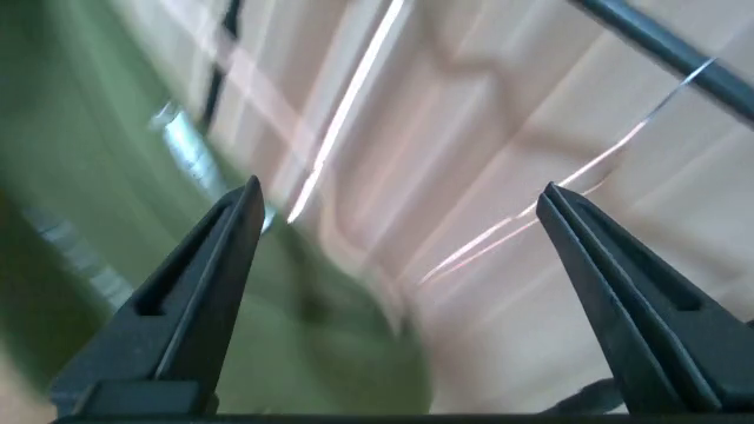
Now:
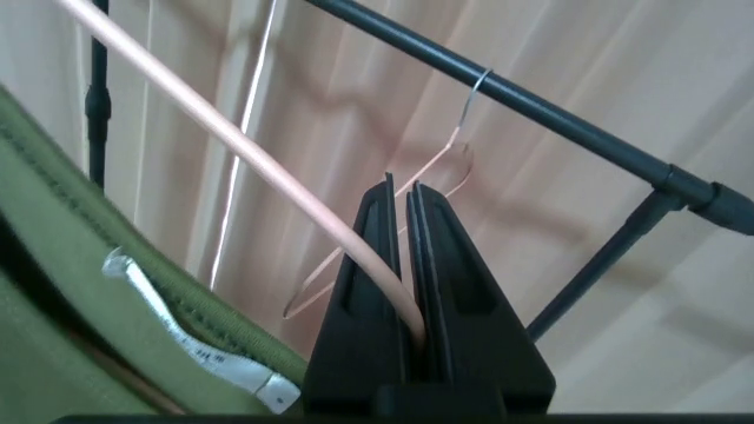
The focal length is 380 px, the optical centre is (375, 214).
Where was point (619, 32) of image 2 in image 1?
out of view
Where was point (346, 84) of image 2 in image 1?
[482, 49]
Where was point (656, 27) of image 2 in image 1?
out of view
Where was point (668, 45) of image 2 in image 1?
out of view
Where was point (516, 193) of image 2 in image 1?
[651, 207]
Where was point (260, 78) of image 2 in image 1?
[390, 28]
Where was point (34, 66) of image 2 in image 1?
out of view
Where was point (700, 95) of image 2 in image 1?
out of view
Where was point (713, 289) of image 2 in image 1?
out of view
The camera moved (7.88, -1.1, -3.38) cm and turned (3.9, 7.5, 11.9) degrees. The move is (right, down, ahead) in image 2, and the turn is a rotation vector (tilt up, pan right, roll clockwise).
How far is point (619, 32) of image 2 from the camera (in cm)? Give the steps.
Match in image 1: out of view, so can't triangulate
Depth ≈ 43.5 cm
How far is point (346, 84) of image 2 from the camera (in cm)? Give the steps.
Match in image 1: (482, 49)
Lens distortion: small
Corrected for the turn = (482, 49) rotated by (-3.9, -7.5, -11.9) degrees = (397, 70)
Disparity in x = 397 − 346 = 51 px
Pixels from centre = 397 − 375 = 22 px
Depth = (focal length × move right − pixels from centre × move ahead) / disparity = (380 × 7.88 − 22 × (-3.38)) / 51 = (2994.4 − (-74.36)) / 51 = 3068.76 / 51 = 60.2 cm
